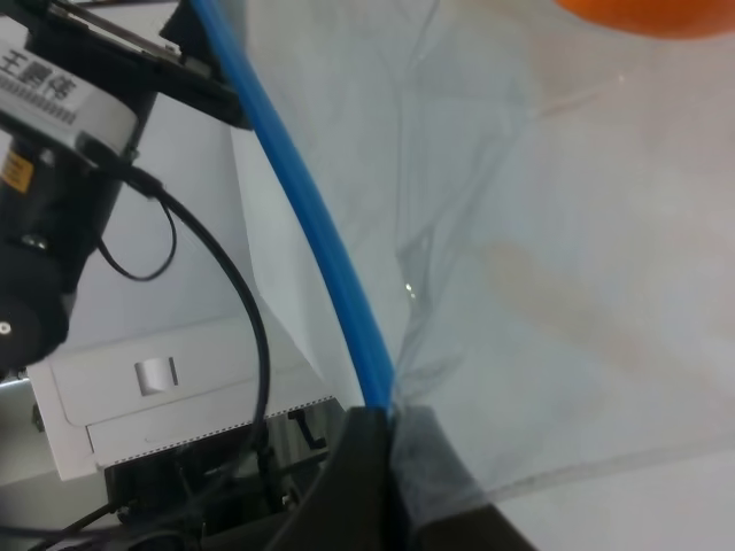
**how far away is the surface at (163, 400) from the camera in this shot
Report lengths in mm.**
1124

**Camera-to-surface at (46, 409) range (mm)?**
1063

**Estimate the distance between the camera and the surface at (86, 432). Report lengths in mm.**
1106

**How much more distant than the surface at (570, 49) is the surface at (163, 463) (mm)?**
1574

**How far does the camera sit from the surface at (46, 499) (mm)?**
2283

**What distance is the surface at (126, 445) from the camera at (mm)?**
1146

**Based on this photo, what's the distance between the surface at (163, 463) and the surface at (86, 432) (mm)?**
730

